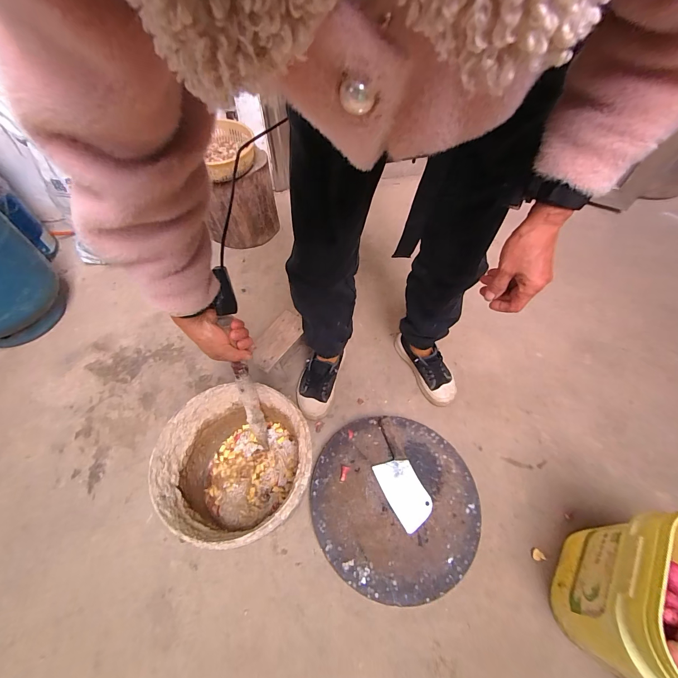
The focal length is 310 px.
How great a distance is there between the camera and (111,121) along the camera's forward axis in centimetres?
22.1

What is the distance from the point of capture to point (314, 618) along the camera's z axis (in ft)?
1.968

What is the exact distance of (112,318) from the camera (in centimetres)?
99.2

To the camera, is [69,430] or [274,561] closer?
[274,561]

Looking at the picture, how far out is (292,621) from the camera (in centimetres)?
59.8

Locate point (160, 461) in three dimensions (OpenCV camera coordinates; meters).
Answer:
(-0.304, 0.209, 0.536)

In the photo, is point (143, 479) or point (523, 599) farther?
point (143, 479)

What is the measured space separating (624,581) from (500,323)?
0.692m

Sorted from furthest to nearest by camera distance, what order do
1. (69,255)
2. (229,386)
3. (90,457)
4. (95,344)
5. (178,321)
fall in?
(69,255) → (95,344) → (90,457) → (229,386) → (178,321)

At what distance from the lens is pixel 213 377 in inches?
35.31

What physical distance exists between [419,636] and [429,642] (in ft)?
0.059

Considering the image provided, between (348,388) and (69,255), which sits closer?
(348,388)

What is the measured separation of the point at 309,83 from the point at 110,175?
0.213 meters

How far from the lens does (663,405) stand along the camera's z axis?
853 millimetres

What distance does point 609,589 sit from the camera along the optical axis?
492 millimetres

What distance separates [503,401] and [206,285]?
79.3 centimetres

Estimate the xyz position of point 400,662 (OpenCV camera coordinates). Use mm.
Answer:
(112, 586, 571)

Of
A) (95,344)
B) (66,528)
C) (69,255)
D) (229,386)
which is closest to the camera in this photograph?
(229,386)

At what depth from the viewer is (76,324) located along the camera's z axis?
98.2 cm

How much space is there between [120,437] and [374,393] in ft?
2.167

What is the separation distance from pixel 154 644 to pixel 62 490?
389 mm

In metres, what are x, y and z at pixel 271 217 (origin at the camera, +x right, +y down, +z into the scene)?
(-0.247, -0.443, 1.146)

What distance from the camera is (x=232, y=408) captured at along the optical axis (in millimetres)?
644
